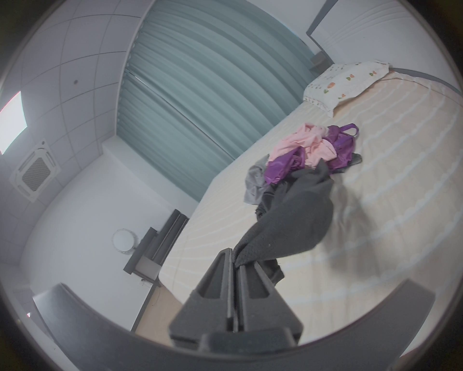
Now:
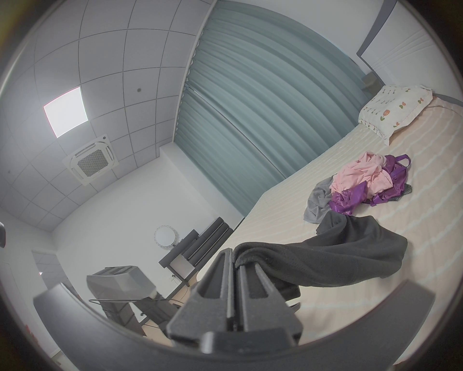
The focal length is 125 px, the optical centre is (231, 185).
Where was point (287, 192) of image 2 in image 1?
[233, 175]
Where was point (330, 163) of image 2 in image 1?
[273, 141]
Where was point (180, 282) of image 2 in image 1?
[151, 284]
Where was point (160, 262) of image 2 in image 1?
[124, 269]
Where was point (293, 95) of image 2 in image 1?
[237, 75]
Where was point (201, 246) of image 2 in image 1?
[163, 242]
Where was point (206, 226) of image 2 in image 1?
[163, 222]
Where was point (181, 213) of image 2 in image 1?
[135, 212]
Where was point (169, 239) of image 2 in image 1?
[128, 242]
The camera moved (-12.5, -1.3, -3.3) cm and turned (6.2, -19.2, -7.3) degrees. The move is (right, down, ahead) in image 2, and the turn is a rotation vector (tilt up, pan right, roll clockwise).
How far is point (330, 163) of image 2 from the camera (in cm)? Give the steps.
Match in image 1: (273, 141)
Lens distortion: too large to triangulate
Depth by eye ≈ 78.5 cm
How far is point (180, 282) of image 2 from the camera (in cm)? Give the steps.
Match in image 1: (151, 284)
Lens distortion: too large to triangulate
Depth by eye ≈ 215.6 cm
